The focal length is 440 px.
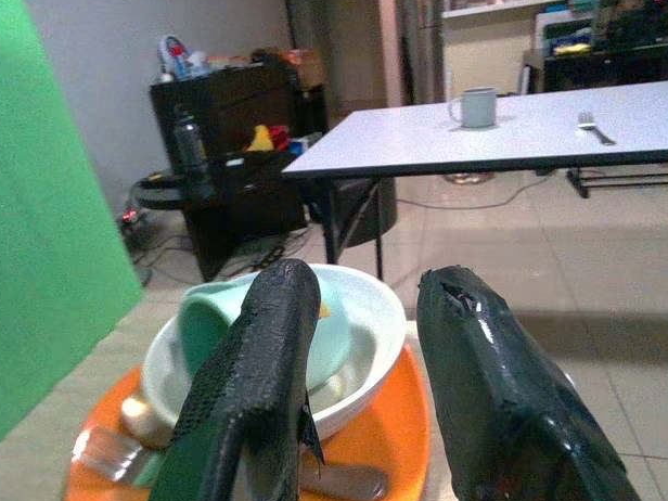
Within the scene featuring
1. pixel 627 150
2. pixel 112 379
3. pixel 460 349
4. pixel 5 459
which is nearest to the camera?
pixel 460 349

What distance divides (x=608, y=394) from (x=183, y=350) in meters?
1.07

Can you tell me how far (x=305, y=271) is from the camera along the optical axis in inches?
3.49

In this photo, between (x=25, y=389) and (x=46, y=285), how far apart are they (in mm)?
79

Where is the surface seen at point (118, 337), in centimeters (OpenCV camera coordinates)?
(-19.6, 8.0, 40.6)

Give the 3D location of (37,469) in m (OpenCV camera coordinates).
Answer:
(-0.189, 0.140, 0.285)

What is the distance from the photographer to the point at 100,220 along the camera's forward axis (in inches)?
16.23

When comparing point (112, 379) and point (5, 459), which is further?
point (112, 379)

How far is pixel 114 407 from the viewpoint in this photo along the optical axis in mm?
298

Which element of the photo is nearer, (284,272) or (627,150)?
(284,272)

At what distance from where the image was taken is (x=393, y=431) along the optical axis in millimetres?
256

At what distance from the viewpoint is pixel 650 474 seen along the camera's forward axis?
84.4 centimetres

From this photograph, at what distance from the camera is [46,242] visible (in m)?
0.36

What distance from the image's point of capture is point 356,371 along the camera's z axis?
264mm

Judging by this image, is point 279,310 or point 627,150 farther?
point 627,150

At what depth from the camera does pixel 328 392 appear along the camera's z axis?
253 mm

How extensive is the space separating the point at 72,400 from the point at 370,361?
0.24 metres

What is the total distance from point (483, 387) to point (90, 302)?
1.346 ft

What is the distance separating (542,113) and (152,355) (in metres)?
0.95

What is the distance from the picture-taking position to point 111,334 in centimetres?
41.3

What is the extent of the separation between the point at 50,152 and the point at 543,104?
1014mm

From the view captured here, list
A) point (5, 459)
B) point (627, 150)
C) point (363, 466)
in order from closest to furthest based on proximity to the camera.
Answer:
point (363, 466) → point (5, 459) → point (627, 150)

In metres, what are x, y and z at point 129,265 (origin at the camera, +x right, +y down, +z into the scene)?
(-0.205, 0.015, 0.446)
